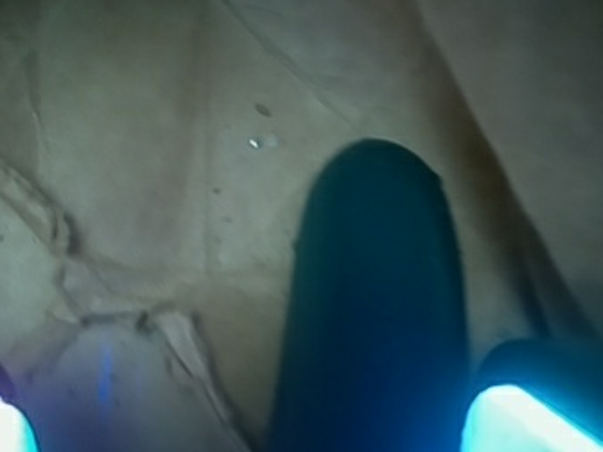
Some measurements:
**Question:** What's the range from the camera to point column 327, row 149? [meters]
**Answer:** 0.10 m.

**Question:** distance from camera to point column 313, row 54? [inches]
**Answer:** 4 in.

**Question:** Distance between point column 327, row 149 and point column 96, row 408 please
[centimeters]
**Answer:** 6 cm.

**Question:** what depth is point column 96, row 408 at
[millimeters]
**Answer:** 85 mm.

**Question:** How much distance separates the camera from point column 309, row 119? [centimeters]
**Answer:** 10 cm.

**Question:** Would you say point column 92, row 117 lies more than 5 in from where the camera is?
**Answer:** No.

